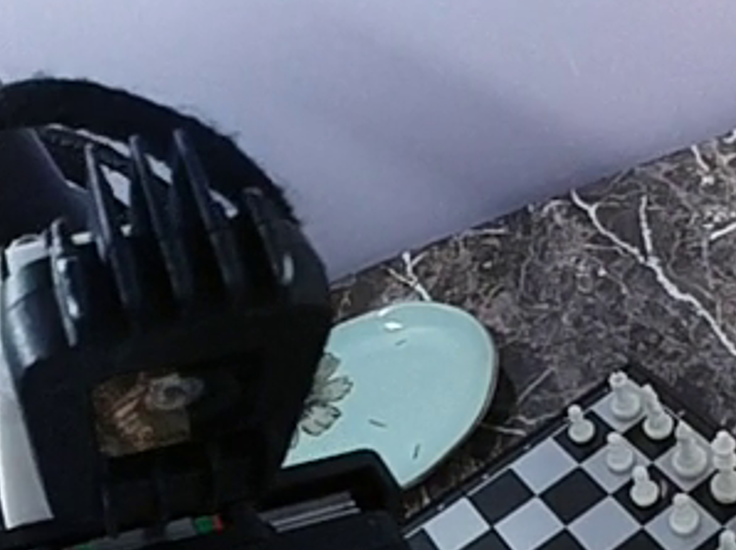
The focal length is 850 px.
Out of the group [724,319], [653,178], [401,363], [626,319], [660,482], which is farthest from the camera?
[653,178]

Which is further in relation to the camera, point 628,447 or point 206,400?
point 628,447

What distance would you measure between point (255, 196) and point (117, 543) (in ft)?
0.26

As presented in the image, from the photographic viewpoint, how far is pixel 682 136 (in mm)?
776

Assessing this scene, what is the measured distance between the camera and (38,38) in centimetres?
69.1

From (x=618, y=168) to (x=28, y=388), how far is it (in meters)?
0.76

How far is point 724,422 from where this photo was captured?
478 millimetres

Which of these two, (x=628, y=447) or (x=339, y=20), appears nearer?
(x=628, y=447)

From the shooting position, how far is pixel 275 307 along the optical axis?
0.307ft

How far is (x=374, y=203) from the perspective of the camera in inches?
31.61

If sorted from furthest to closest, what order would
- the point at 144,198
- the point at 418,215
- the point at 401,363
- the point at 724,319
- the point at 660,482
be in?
1. the point at 418,215
2. the point at 401,363
3. the point at 724,319
4. the point at 660,482
5. the point at 144,198

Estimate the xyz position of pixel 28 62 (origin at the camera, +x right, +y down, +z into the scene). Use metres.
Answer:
(-0.298, -0.197, 0.703)

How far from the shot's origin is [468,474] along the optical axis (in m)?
0.53

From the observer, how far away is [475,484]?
1.654ft

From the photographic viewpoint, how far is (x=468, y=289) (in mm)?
692

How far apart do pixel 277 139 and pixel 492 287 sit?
23.8 centimetres

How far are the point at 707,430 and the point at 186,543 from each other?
395 millimetres

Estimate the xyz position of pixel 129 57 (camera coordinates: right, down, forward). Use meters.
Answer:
(-0.205, -0.195, 0.711)

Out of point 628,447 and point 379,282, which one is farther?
point 379,282

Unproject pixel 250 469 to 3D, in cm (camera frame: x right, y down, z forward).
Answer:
(-1.9, 3.2, 13.5)

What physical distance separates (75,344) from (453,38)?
67.7cm

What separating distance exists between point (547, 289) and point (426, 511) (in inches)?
8.74

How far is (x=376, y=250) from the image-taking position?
0.83 metres
